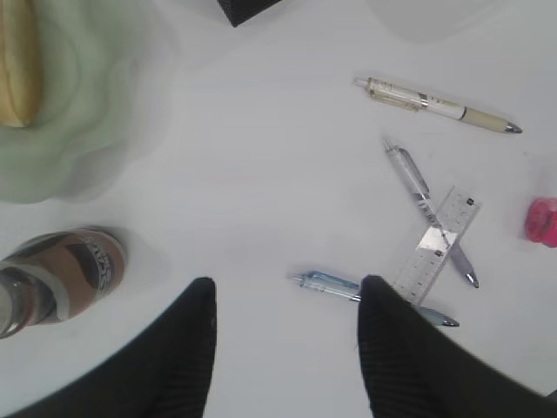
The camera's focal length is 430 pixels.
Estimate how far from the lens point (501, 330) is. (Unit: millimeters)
Somewhere near 368 millimeters.
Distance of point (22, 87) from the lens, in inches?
Roughly 11.7 inches.
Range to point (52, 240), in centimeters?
That's 26.5 centimeters.
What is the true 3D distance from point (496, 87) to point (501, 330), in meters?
I'd say 0.207 meters.
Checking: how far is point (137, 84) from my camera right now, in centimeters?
That's 34.9 centimeters.
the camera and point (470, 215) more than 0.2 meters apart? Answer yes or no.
Yes
